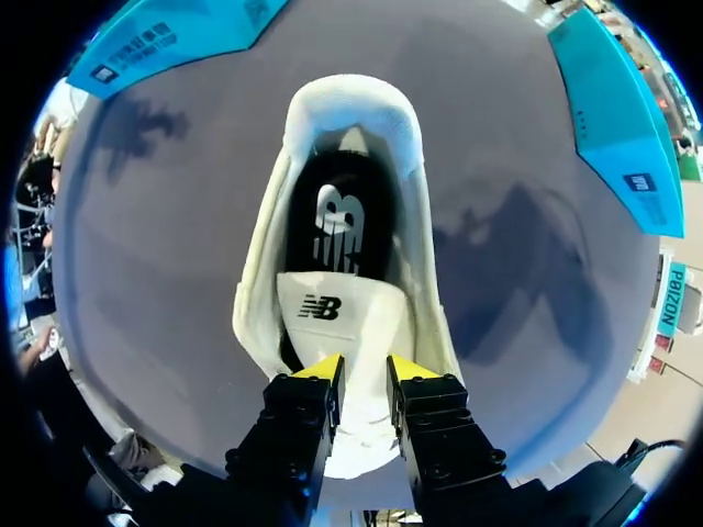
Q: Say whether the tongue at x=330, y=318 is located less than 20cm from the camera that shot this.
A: Yes.
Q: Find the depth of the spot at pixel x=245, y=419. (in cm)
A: 19.4
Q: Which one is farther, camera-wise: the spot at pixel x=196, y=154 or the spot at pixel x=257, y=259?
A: spot at pixel x=196, y=154
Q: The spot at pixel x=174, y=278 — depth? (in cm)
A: 16.6
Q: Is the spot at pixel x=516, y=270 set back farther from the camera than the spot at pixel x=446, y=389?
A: Yes.
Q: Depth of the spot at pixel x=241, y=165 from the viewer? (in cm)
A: 15.8
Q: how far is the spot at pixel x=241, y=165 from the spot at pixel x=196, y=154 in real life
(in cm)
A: 5.8
